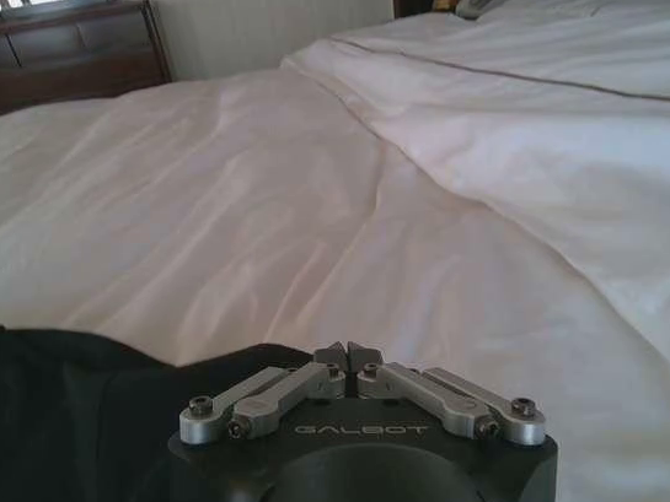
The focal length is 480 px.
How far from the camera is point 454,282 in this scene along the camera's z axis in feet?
1.140

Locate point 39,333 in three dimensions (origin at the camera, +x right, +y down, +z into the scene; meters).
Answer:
(-0.221, 0.062, 0.353)

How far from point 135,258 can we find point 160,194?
14.3cm

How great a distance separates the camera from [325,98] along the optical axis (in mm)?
909

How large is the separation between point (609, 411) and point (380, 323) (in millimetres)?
136

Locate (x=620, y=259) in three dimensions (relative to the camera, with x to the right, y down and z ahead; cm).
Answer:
(17.4, 0.5, 29.7)

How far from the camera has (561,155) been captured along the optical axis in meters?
0.403

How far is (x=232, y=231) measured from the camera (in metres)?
0.482

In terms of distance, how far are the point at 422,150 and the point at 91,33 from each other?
8.509ft

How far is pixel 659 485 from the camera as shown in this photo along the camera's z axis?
0.215 meters

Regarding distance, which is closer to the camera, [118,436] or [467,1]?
[118,436]

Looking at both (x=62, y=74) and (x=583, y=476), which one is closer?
(x=583, y=476)

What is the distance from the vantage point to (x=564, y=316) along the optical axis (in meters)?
0.313

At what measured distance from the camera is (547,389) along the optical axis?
266 millimetres

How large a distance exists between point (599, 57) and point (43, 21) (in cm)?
281.9

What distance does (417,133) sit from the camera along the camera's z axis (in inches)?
23.57

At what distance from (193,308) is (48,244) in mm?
230

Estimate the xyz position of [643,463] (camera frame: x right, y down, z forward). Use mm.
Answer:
(142, 98, 225)

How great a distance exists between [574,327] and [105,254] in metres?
0.419

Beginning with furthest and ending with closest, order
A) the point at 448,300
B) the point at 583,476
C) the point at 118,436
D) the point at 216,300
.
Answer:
the point at 216,300 → the point at 448,300 → the point at 118,436 → the point at 583,476

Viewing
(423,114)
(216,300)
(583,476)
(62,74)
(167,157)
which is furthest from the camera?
(62,74)

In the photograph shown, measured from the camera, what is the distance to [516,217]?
0.409 meters

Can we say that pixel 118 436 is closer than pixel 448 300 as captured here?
Yes
